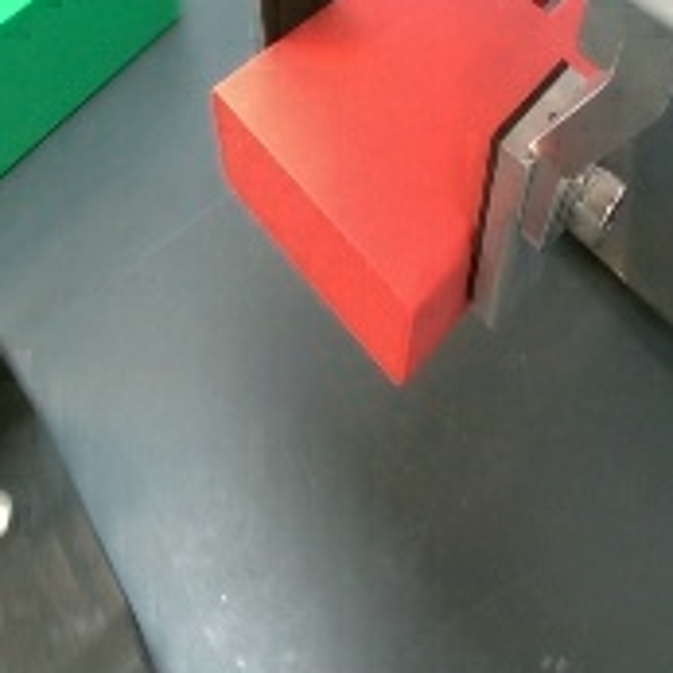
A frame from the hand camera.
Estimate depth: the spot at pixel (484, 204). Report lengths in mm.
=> Around 120 mm
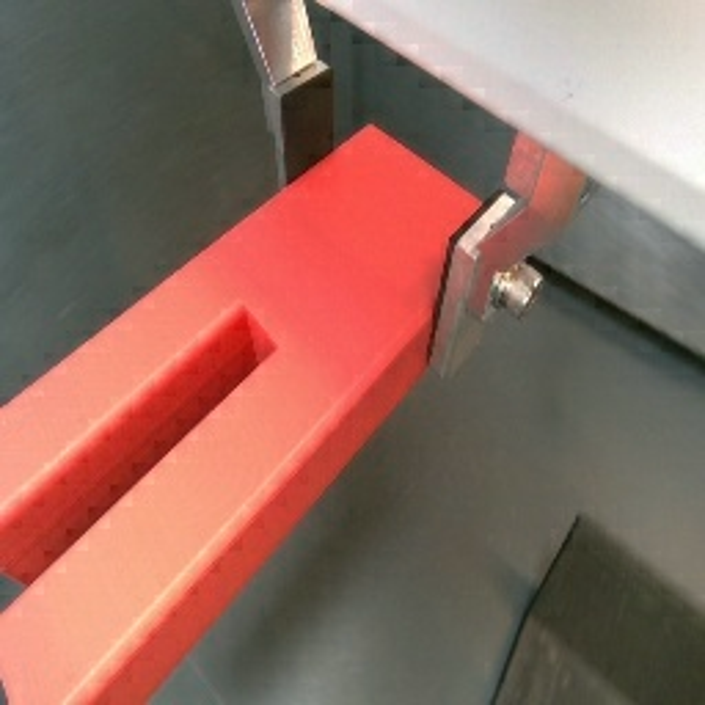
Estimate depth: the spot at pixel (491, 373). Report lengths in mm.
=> Around 249 mm
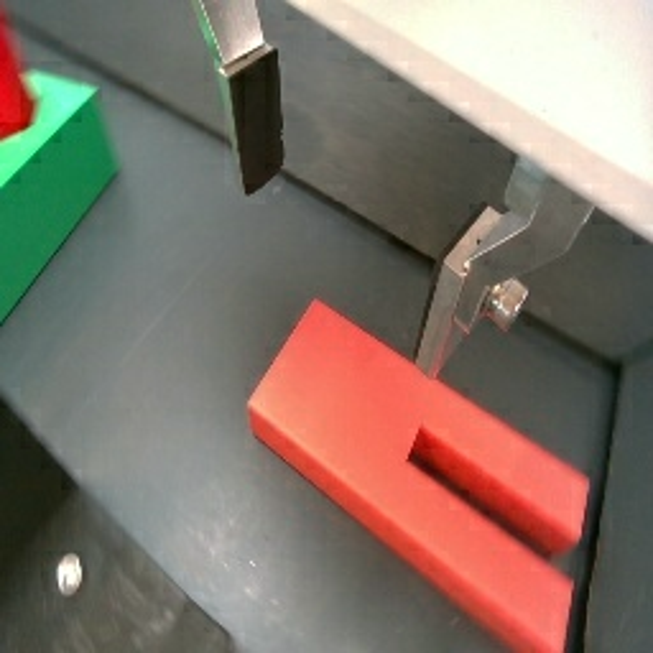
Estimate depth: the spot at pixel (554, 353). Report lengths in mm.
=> Around 245 mm
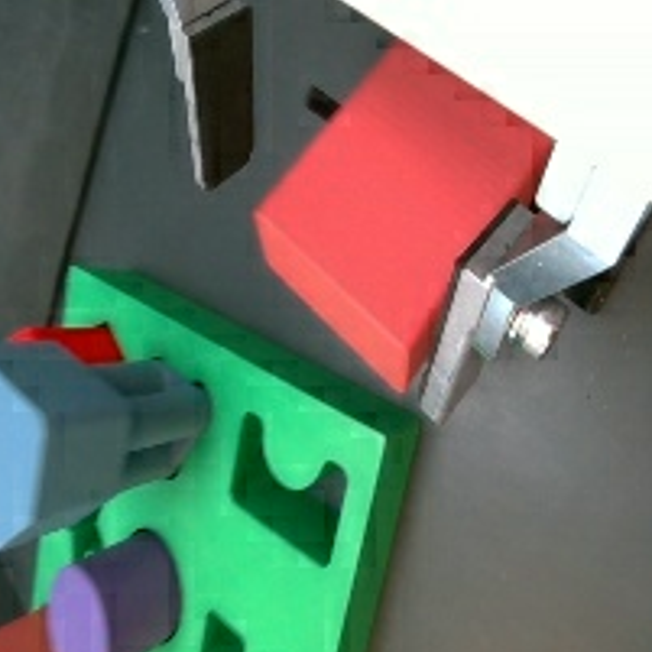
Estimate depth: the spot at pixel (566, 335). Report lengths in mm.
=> Around 233 mm
